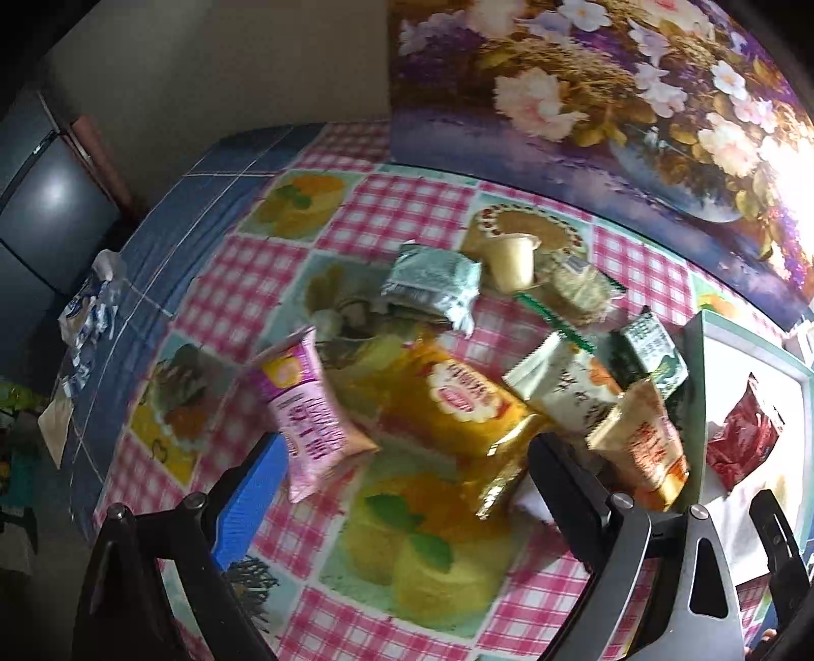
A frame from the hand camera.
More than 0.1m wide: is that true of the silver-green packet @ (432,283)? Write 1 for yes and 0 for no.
0
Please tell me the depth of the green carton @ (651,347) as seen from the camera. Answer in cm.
~17.4cm
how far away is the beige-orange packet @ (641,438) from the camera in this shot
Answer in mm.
~130mm
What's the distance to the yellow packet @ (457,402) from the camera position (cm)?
~16.0cm
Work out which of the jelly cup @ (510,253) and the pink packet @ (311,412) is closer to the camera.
the pink packet
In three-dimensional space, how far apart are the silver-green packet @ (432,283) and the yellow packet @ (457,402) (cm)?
~8.8cm
